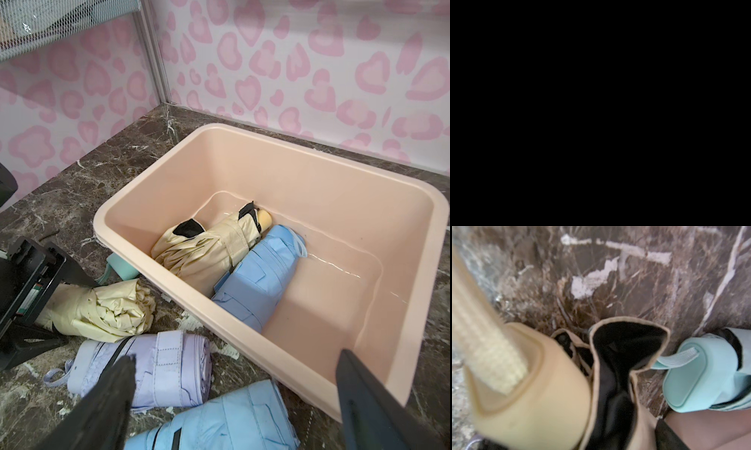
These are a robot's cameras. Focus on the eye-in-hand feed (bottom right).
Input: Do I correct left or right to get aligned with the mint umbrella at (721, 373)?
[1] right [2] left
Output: 1
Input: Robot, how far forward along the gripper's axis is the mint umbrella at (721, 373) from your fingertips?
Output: 0.6 in
